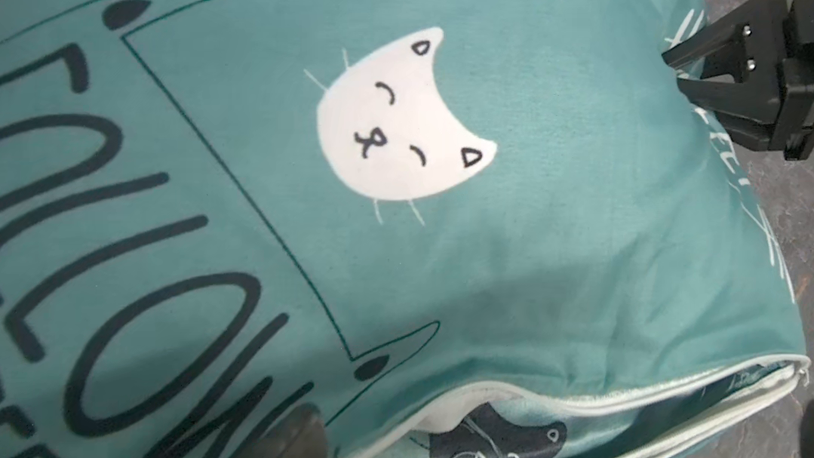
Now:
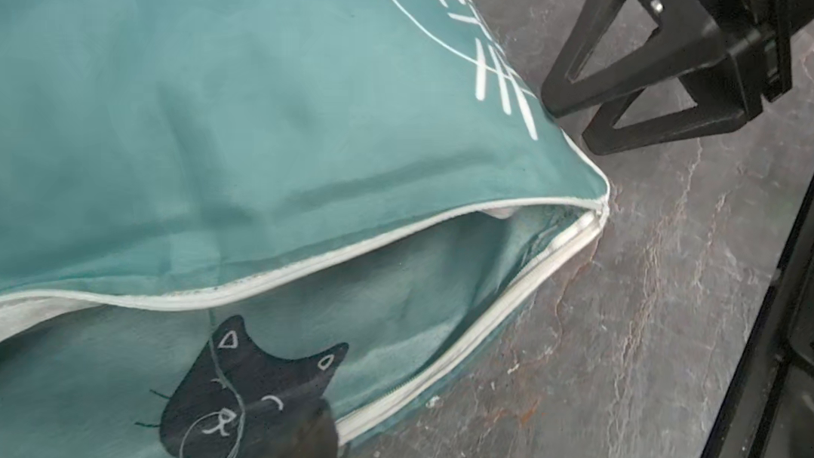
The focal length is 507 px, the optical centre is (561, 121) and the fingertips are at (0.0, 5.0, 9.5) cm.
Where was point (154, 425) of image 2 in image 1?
[427, 447]
